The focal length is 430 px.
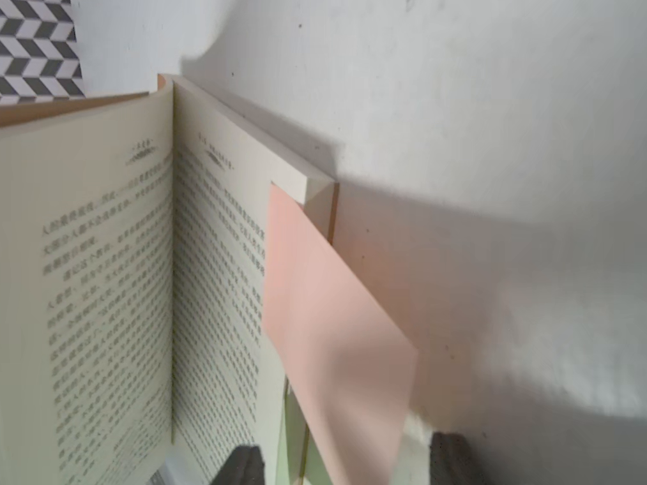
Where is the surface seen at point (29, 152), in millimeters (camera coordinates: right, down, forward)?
(-80, -23, 110)

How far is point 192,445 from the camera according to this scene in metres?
0.25

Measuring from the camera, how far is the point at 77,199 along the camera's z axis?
13.3 cm

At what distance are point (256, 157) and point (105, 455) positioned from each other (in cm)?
15.4

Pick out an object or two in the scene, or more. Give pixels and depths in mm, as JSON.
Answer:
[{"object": "pink sticky note", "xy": [330, 337], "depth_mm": 111}, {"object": "book", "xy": [99, 277], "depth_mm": 155}]

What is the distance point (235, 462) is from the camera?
3.47 inches

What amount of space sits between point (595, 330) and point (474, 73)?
43 millimetres

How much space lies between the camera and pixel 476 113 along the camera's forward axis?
0.249 feet

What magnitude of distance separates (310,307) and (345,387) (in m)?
0.02

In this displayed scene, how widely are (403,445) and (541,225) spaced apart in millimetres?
65

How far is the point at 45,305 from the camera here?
131mm

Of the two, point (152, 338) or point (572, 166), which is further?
point (152, 338)

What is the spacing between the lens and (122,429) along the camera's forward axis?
20.7 centimetres

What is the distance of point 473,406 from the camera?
0.09 m

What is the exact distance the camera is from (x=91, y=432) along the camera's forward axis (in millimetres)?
178

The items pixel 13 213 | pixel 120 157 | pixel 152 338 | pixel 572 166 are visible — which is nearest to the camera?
pixel 572 166

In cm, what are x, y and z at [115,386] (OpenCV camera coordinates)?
(-9.1, 5.8, 18.7)

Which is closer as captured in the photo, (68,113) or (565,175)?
(565,175)
